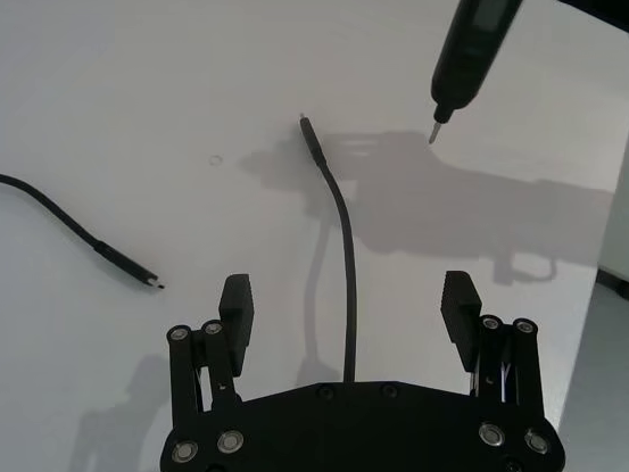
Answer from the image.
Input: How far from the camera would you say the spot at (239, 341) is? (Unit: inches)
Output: 5.9 inches.
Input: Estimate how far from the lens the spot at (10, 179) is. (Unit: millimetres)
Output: 267 millimetres.
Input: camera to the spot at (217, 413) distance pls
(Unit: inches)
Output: 4.4 inches.
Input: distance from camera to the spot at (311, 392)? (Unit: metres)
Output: 0.115 metres.
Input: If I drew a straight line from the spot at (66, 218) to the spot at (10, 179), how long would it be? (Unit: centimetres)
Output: 4.5 centimetres.
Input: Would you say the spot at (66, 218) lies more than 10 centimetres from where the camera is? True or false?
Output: True.
